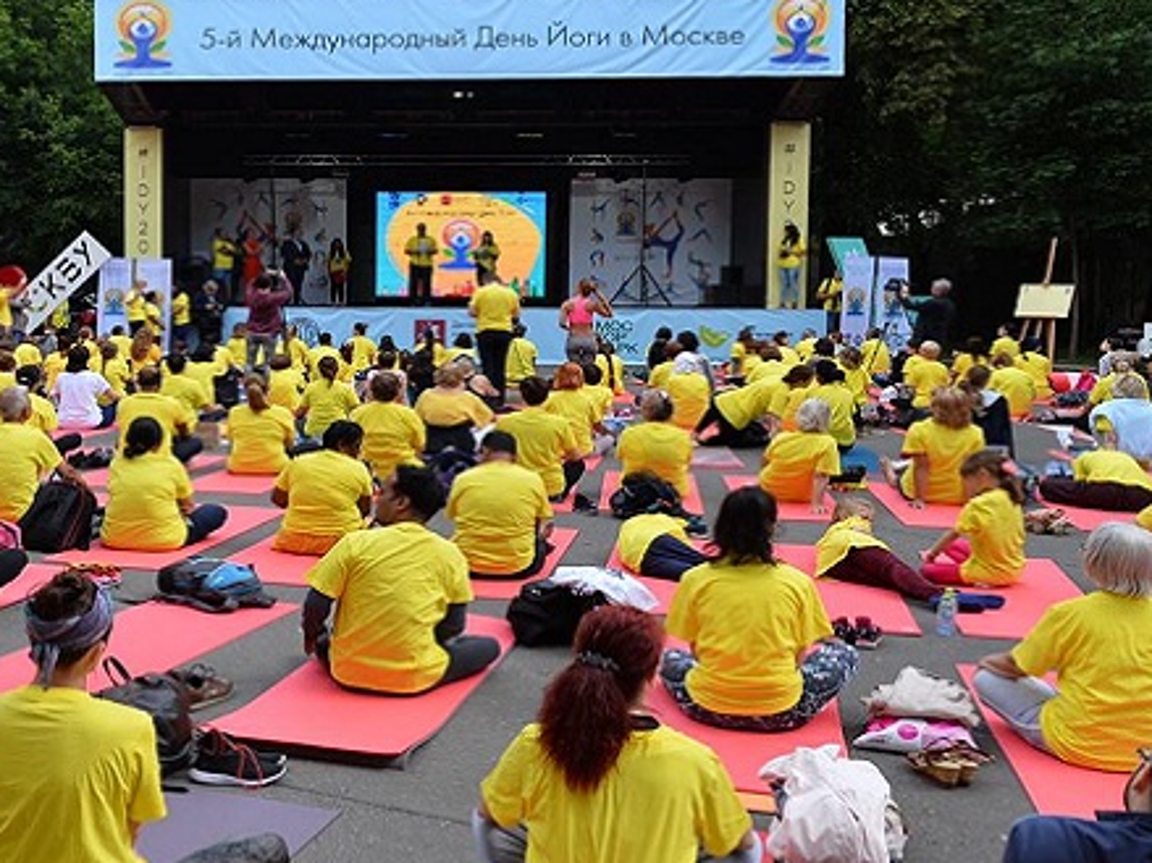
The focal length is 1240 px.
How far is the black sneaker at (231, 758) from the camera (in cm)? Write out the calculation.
Opposite edges: (193, 753), (285, 775)
Real span across the view ≈ 34.0 cm
Span in the image = √((285 - 193)² + (775 - 753)²) = 95 px
Distance from the camera = focal length · real span / span in the image = 1240 · 34.0 / 95 = 443.8 cm
